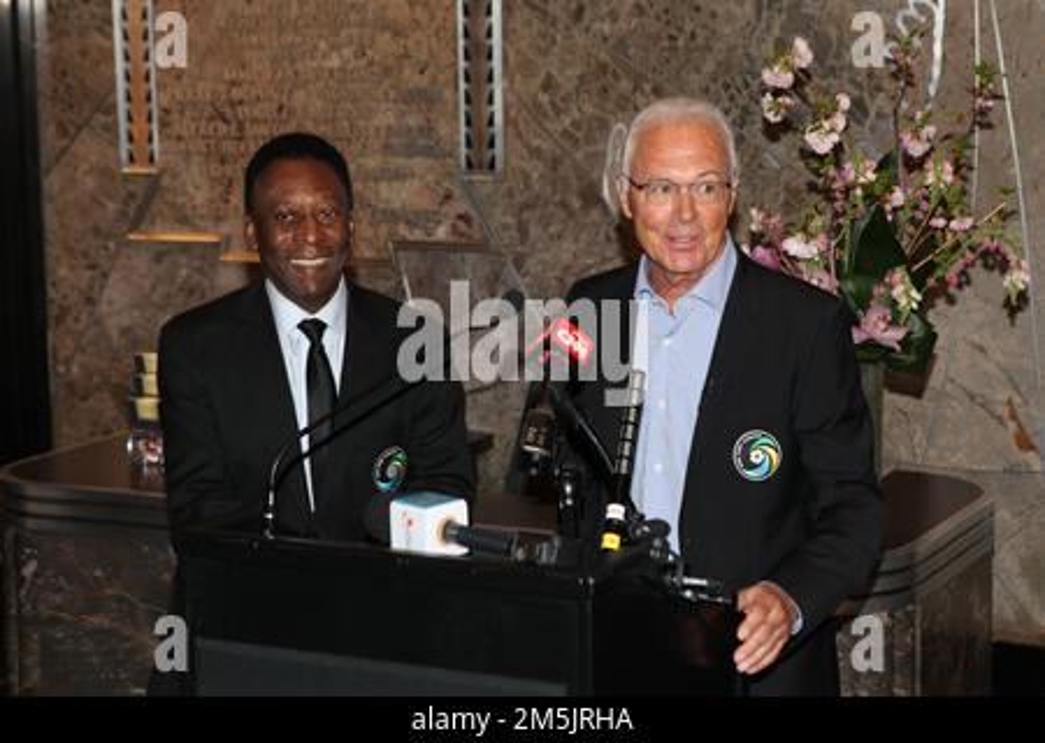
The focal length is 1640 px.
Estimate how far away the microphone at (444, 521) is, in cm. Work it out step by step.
Edges: (367, 526), (518, 532)
Physical span across the view ≈ 15.8 cm
Span in pixels = √((518 - 367)² + (532 - 526)²) = 151 px
Depth = focal length · physical span / span in pixels = 1640 · 15.8 / 151 = 171.6 cm
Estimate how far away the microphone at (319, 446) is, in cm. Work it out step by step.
Edges: (422, 378), (266, 536)
Physical span across the view ≈ 27.5 cm
Span in pixels = √((422 - 266)² + (536 - 378)²) = 222 px
Depth = focal length · physical span / span in pixels = 1640 · 27.5 / 222 = 203.2 cm
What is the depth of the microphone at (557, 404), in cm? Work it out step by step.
Edges: (572, 318), (601, 479)
Physical span across the view ≈ 18.9 cm
Span in pixels = √((601 - 572)² + (479 - 318)²) = 164 px
Depth = focal length · physical span / span in pixels = 1640 · 18.9 / 164 = 189.0 cm
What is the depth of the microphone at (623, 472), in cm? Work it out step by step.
Edges: (643, 372), (610, 553)
Physical span across the view ≈ 20.4 cm
Span in pixels = √((643 - 610)² + (553 - 372)²) = 184 px
Depth = focal length · physical span / span in pixels = 1640 · 20.4 / 184 = 181.8 cm
